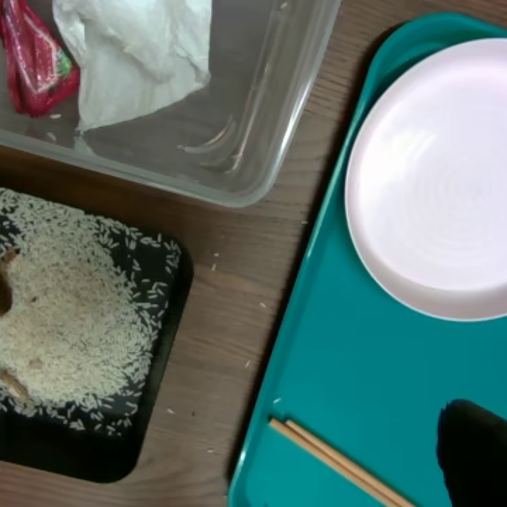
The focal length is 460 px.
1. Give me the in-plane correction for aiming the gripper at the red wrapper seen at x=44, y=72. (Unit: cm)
Left: 10.8 centimetres, up: 5.0 centimetres
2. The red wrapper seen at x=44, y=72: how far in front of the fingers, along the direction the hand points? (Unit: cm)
22.6 centimetres
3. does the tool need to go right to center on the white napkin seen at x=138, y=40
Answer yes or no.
No
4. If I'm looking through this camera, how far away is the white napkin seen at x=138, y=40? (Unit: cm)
26.4 centimetres
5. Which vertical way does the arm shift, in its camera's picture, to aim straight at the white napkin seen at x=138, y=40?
Up
